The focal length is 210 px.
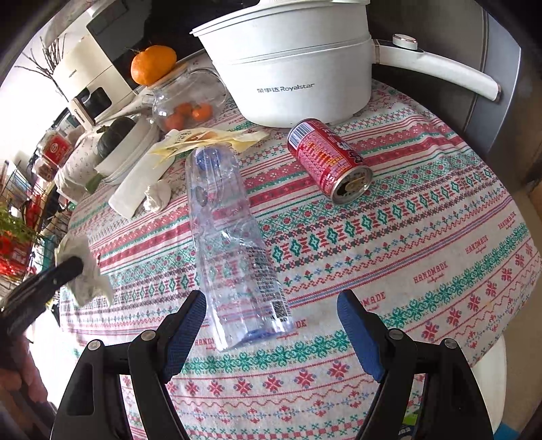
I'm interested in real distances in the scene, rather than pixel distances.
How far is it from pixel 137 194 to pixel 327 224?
10.83 inches

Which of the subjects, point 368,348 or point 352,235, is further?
point 352,235

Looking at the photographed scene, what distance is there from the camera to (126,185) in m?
0.255

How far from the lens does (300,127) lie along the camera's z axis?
186 millimetres

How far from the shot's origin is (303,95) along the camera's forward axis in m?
0.188

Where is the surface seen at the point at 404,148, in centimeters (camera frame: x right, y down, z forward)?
(15.9, -10.7, 19.6)

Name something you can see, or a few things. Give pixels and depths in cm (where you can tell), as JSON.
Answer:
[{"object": "clear plastic bottle", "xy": [230, 237]}, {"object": "red can", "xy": [328, 159], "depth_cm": 16.1}]

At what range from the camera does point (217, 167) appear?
0.187 meters

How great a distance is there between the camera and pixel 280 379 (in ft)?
0.478

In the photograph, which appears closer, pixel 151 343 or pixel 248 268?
pixel 151 343

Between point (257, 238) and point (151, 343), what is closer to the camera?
point (151, 343)

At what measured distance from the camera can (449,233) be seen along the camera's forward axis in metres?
0.147

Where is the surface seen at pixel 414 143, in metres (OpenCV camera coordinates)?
(0.176, -0.118, 0.195)

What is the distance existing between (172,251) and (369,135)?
0.280m

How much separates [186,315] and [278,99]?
0.229 meters

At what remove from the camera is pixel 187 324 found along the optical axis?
0.285 ft

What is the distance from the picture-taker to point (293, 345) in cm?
15.6

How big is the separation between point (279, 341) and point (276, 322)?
4.9 cm
